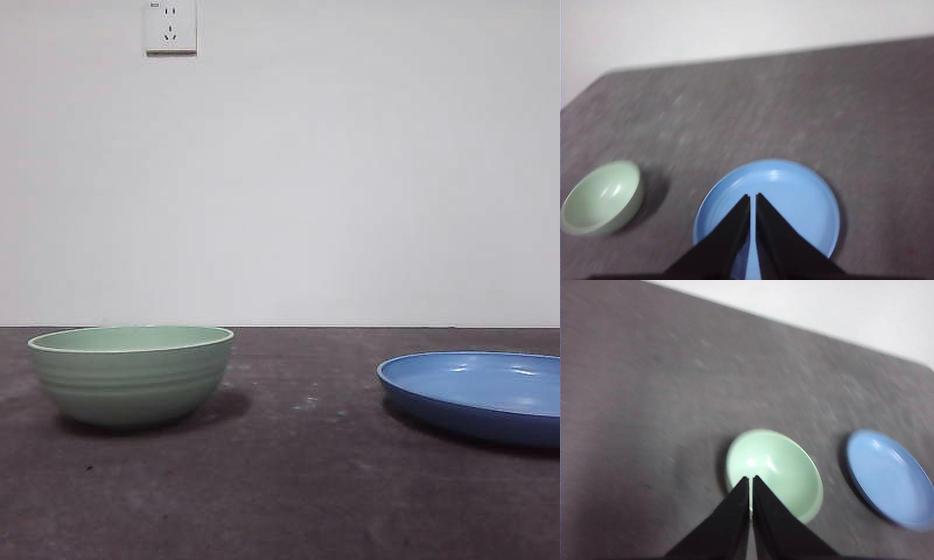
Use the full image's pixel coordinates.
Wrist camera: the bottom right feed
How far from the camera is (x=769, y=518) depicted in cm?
8.4

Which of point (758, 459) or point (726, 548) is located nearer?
point (726, 548)

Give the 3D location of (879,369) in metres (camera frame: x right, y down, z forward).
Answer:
(0.408, -0.164, 0.850)

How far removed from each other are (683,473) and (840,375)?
0.524m

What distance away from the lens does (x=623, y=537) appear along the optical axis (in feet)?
0.918

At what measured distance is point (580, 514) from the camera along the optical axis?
10.90 inches

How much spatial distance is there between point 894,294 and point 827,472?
629 millimetres

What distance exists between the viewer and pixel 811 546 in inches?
2.76

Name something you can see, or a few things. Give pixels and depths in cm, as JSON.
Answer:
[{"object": "green bowl", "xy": [779, 470], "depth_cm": 40.4}, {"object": "blue plate", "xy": [890, 478], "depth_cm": 51.6}]

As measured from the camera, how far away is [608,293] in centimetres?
52.9

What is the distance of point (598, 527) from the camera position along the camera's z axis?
10.88 inches

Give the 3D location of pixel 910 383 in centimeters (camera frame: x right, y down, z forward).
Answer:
(52.2, -12.1, 87.7)

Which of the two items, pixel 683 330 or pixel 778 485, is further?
pixel 683 330

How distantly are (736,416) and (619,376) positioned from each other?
19.4 centimetres

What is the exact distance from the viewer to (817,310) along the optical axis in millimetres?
765

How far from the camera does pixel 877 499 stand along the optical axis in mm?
468

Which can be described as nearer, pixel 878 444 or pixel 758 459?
pixel 758 459

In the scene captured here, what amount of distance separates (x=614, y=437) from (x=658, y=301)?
36.8 cm
